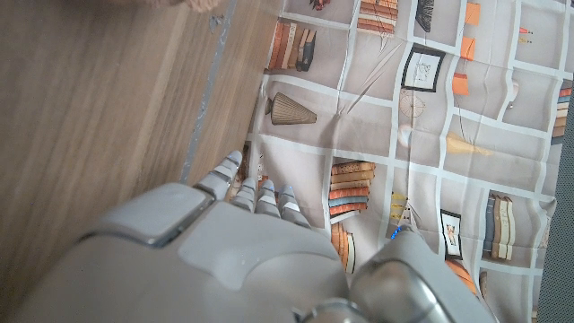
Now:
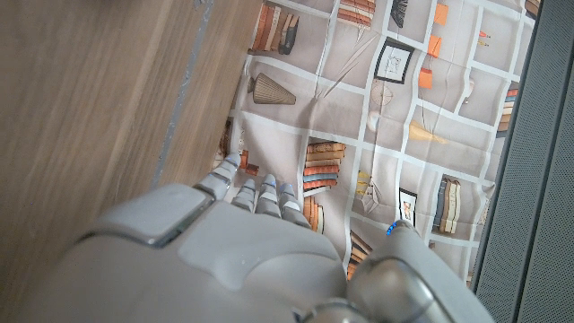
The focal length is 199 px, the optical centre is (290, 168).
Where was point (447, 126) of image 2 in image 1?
[491, 135]
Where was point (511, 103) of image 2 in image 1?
[566, 104]
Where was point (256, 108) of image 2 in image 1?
[275, 129]
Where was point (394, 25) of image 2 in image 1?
[420, 30]
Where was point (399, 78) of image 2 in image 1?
[430, 86]
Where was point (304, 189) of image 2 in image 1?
[331, 215]
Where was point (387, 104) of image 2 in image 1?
[418, 116]
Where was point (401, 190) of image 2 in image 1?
[442, 212]
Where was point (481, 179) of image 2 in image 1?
[537, 194]
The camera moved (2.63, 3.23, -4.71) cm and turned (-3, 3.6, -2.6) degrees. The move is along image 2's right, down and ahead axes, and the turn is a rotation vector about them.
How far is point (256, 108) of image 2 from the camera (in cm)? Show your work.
Same point in image 1: (275, 129)
Lens distortion: small
Without the rotation = (275, 129) rotated by (3, -3.6, 2.6) degrees = (264, 117)
Shift in y = 117 - 108 = 9 px, too small to triangulate
Depth ≈ 53.9 cm
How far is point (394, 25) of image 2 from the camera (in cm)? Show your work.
Same point in image 1: (420, 30)
Lens distortion: small, but non-square pixels can throw off triangulation
Depth ≈ 58.9 cm
